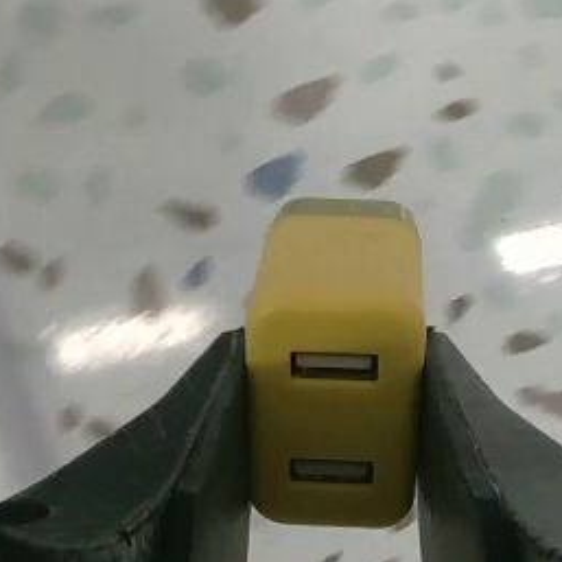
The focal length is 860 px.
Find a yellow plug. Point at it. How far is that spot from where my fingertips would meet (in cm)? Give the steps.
Where the fingertips would meet: at (335, 355), depth ≈ 14.9 cm
Yellow plug: at (337, 335), depth ≈ 12.0 cm
Ahead = object depth - fingertip depth = 12.0 - 14.9 = -2.9 cm
Right of the fingertips ≈ 0.1 cm
Down from the fingertips ≈ -0.6 cm
Straight-line distance = sqrt(ahead^2 + right^2 + down^2) = sqrt((-2.9)^2 + 0.1^2 + (-0.6)^2) = 3.0 cm
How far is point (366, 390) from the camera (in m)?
0.12
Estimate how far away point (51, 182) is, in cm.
28.1
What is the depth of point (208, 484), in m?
0.08
